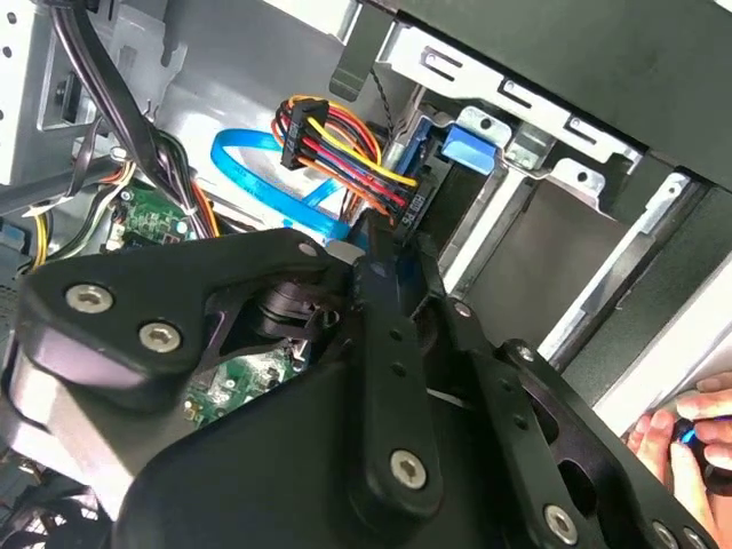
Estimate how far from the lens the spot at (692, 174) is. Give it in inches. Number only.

5.2

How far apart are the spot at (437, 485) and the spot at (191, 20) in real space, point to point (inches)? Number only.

12.0

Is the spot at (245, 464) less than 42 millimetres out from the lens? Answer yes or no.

no

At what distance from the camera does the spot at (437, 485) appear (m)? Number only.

0.063

